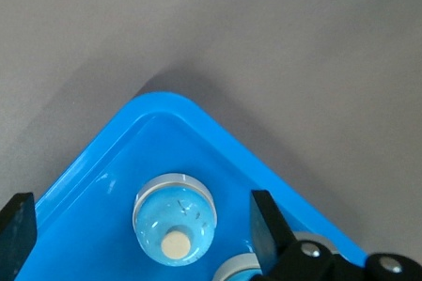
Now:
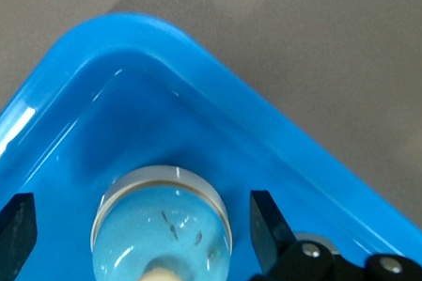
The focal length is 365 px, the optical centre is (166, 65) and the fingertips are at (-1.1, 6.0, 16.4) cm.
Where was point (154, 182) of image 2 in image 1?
[171, 183]
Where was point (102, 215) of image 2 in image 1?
[141, 202]
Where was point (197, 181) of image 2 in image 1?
[196, 183]
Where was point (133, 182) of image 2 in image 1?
[159, 183]
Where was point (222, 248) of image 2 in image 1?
[210, 222]
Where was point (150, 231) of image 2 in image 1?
[169, 211]
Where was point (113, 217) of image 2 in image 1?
[147, 203]
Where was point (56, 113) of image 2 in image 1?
[116, 145]
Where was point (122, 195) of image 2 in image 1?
[152, 191]
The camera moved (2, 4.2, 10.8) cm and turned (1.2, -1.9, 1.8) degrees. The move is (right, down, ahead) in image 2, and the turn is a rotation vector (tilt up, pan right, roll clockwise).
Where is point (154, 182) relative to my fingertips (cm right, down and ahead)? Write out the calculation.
Same point in image 1: (171, 183)
Lens distortion: small
Corrected for the turn = (171, 183) rotated by (-1.2, 1.9, -1.8) degrees = (187, 191)
Parallax in x = 187 − 154 = 33 px
Pixels from centre = 187 − 166 = 21 px
Depth = (focal length × move right − pixels from centre × move ahead) ÷ parallax = (365 × 2 − 21 × 10.8) ÷ 33 = (730 − 226.8) ÷ 33 = 503.2 ÷ 33 = 15.2 cm
Right of the camera = (x − centre x) × depth ÷ focal length = (154 − 166) × 15.2 ÷ 365 = -0.5 cm
Down from the camera = (y − centre y) × depth ÷ focal length = (182 − 65) × 15.2 ÷ 365 = 4.9 cm
From the fingertips = (right, down, depth) − fingertips = (-0.5, 4.9, 15.2) − (-1.1, 6.0, 16.4) = (0.6, -1.1, -1.2) cm
Between the fingers? maybe
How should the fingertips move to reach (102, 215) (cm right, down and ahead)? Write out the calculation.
Same point in image 1: (141, 202)
Lens distortion: small
Corrected for the turn = (141, 202) rotated by (-1.2, 1.9, -1.8) degrees = (157, 211)
Parallax in x = 157 − 102 = 55 px
Pixels from centre = 157 − 166 = -9 px
Depth = (focal length × move right − pixels from centre × move ahead) ÷ parallax = (365 × 2 − (-9) × 10.8) ÷ 55 = (730 − (-97.2)) ÷ 55 = 827.2 ÷ 55 = 15.0 cm
Right of the camera = (x − centre x) × depth ÷ focal length = (102 − 166) × 15.0 ÷ 365 = -2.6 cm
Down from the camera = (y − centre y) × depth ÷ focal length = (215 − 65) × 15.0 ÷ 365 = 6.2 cm
From the fingertips = (right, down, depth) − fingertips = (-2.6, 6.2, 15.0) − (-1.1, 6.0, 16.4) = (-1.5, 0.2, -1.4) cm
Between the fingers? yes
